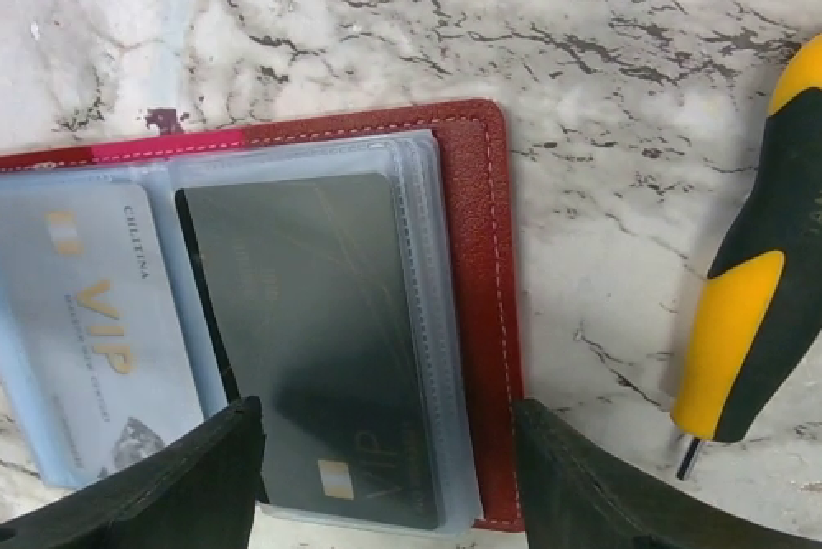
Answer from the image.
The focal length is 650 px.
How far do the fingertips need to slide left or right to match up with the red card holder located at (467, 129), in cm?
Right by 1.7 cm
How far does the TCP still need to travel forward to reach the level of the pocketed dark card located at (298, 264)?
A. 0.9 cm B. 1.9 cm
B
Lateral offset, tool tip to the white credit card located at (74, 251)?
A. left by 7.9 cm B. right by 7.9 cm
A
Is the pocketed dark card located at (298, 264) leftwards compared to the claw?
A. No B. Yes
B
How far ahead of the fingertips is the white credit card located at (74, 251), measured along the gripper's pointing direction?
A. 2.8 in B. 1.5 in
B
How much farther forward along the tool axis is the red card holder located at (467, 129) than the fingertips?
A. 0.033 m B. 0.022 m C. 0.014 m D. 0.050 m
A
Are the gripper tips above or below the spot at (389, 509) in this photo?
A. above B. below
A
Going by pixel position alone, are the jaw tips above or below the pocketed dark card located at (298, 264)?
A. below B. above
A
